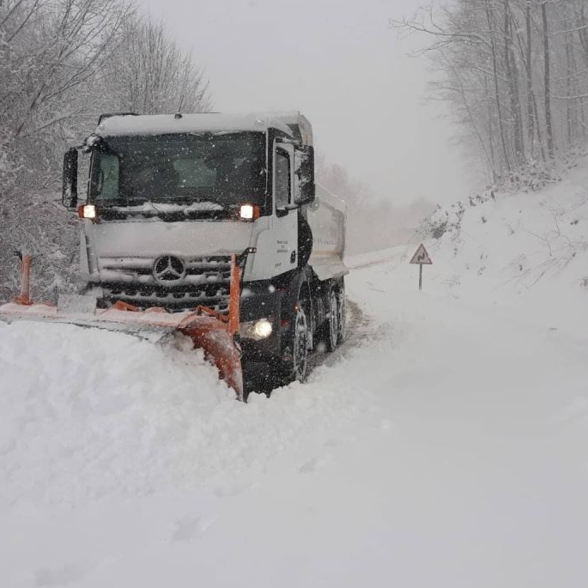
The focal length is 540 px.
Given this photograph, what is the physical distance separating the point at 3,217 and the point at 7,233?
311 millimetres

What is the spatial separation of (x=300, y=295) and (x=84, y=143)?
9.95ft

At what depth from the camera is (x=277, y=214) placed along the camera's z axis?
589cm

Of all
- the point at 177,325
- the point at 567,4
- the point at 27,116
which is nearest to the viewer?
the point at 177,325

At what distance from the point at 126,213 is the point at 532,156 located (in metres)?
17.4

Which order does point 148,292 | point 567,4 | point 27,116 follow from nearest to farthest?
point 148,292, point 27,116, point 567,4

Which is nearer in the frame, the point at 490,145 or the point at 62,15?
the point at 62,15

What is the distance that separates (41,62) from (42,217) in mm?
2676

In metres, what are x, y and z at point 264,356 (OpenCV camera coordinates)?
(-0.30, 0.65, 5.68)

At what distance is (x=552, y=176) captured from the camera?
55.2ft

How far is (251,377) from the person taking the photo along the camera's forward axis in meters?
6.00

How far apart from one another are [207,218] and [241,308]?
102 centimetres

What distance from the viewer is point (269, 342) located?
561 cm

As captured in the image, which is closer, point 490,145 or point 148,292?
point 148,292

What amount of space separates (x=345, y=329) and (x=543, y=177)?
1041cm

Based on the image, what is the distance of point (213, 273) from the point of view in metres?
5.38

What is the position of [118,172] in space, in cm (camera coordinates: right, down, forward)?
(-194, -134, 596)

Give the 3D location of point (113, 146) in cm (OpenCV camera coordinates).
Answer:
(-201, -165, 602)

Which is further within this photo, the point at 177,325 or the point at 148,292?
the point at 148,292

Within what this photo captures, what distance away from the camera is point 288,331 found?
234 inches

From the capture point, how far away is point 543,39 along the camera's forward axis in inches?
747

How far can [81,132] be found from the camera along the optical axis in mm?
11110

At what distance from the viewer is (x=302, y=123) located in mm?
7785
